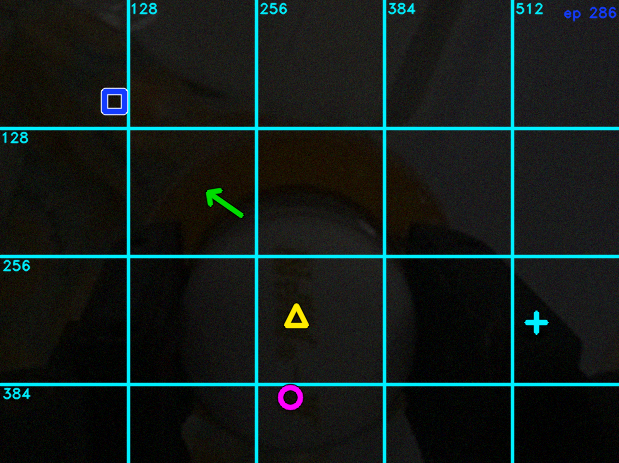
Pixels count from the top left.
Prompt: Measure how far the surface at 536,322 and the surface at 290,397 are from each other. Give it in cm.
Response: approximately 3 centimetres

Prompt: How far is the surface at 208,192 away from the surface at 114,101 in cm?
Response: approximately 15 centimetres

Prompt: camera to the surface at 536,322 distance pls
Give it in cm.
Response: approximately 8 centimetres

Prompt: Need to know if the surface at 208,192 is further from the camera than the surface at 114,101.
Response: no

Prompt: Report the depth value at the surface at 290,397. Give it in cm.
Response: approximately 9 centimetres

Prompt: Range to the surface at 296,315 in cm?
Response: approximately 9 centimetres

